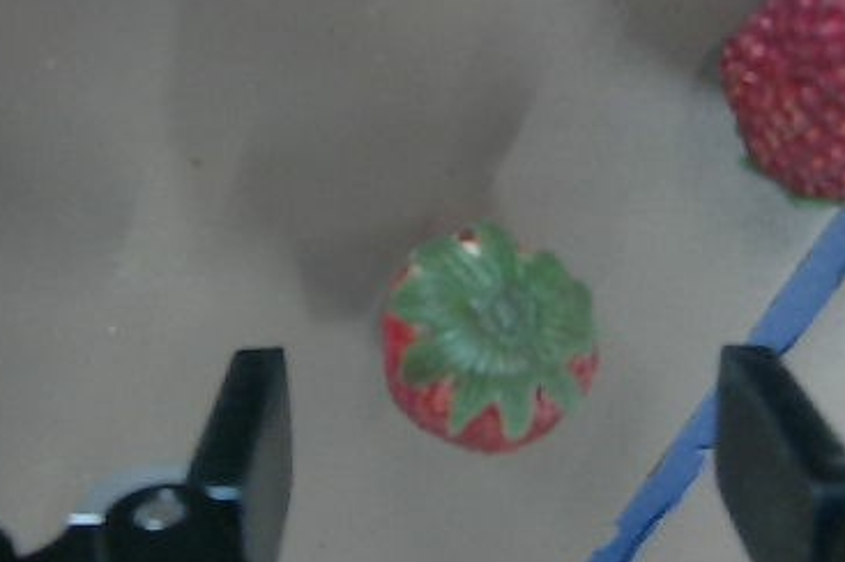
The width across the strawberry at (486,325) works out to 0.035 meters.
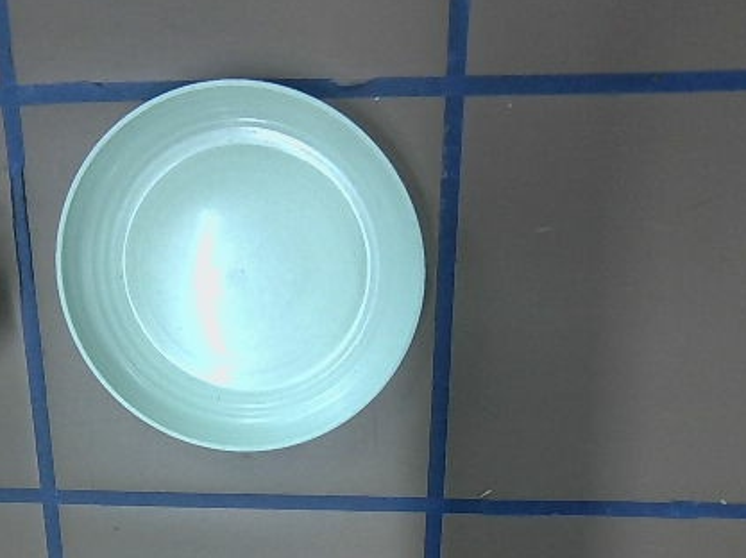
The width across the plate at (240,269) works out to 0.197 meters.
